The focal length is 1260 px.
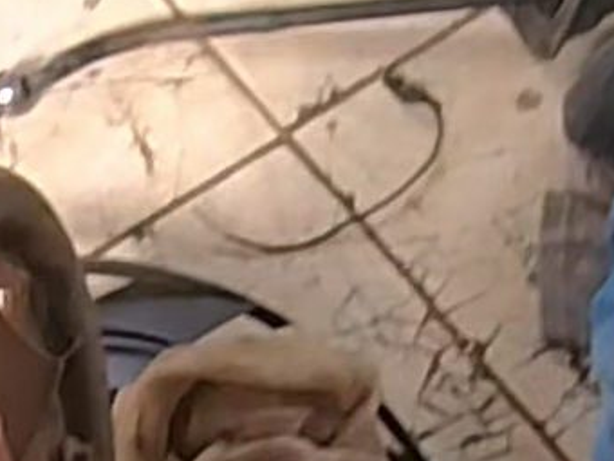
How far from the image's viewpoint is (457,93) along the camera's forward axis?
86.8cm

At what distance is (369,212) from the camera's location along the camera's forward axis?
32.69 inches

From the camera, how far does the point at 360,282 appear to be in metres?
0.810

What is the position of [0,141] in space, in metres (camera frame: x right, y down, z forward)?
(-0.209, -0.061, 0.852)

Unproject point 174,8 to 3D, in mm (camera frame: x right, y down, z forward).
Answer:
(-96, -160, 896)

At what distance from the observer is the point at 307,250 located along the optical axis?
821 mm

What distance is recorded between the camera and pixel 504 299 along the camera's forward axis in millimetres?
804

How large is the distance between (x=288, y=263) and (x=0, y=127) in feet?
0.722

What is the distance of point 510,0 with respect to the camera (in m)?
0.893

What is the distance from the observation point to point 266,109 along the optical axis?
862 mm

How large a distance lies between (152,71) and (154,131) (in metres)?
0.049

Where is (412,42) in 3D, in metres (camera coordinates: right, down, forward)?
(0.074, -0.133, 0.885)

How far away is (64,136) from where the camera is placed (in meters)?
0.856

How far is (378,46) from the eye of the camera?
881 mm
